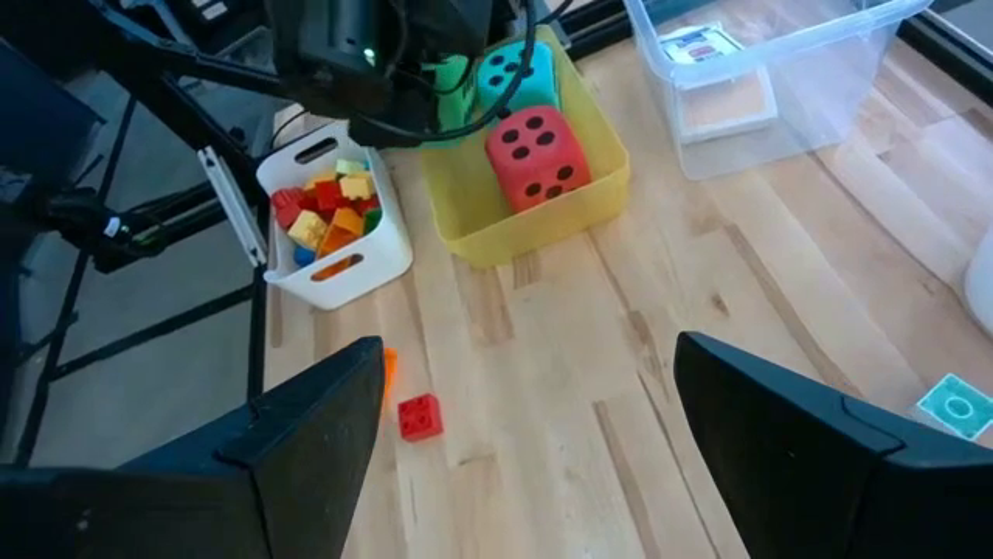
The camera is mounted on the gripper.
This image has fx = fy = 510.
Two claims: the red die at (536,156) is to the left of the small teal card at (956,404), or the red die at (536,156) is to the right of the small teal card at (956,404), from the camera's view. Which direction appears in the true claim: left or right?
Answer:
left
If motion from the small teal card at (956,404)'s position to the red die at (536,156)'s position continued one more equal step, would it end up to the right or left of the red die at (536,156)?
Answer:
left
